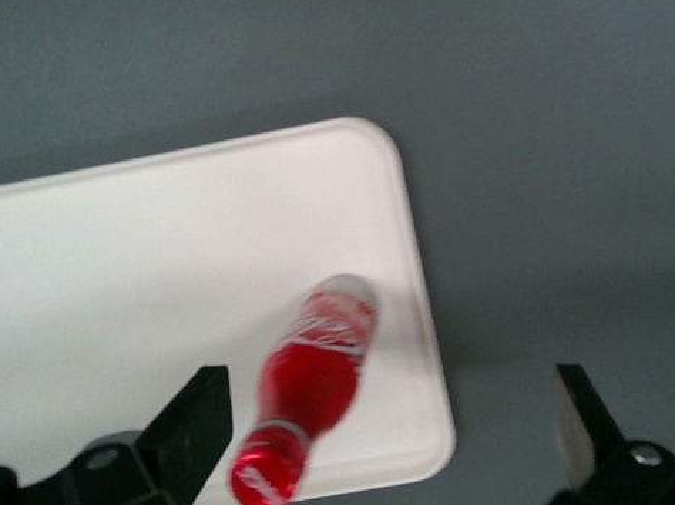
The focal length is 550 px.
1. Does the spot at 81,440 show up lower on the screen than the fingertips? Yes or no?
Yes.
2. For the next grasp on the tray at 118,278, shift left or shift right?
Left.
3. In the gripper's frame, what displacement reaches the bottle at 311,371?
Left by 4.2 cm, down by 4.7 cm, forward by 9.7 cm.
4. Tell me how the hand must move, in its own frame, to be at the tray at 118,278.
Left by 20.1 cm, down by 3.8 cm, forward by 21.8 cm.
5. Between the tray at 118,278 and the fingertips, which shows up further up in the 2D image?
The tray at 118,278.
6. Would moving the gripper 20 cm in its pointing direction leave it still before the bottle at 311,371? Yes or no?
No.
